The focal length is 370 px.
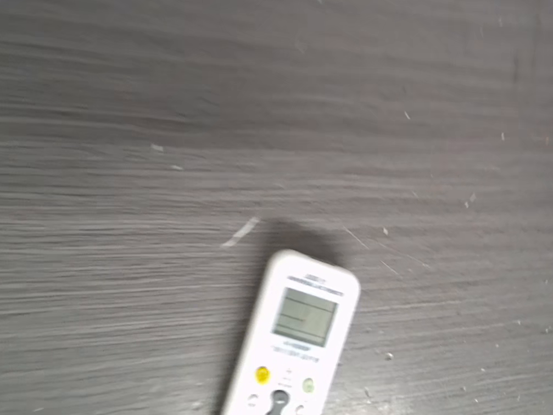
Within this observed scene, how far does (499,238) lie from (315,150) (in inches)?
5.11

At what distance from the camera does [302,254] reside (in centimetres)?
20.4

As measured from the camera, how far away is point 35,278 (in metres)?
0.18

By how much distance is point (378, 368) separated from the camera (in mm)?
213

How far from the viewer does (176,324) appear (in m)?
0.19

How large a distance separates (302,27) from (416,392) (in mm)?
209

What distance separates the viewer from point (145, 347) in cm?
19.1

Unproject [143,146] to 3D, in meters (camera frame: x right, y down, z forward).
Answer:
(-0.064, -0.027, 0.189)

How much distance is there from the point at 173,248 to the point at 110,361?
6.2cm

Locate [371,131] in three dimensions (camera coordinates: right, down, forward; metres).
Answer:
(0.054, -0.039, 0.208)

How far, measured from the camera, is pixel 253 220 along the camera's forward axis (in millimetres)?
199

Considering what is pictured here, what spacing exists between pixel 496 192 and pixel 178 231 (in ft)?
0.62

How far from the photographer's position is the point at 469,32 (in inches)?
8.51

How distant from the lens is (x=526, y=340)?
22.9cm

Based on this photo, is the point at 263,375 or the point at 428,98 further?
the point at 428,98

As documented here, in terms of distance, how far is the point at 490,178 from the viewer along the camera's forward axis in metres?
0.22

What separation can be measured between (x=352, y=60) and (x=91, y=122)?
0.442ft

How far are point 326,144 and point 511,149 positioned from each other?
4.72 inches

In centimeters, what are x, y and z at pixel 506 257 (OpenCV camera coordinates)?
(14.7, 3.0, 22.5)

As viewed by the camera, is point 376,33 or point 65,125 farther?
point 376,33

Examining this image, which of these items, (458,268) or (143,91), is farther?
(458,268)
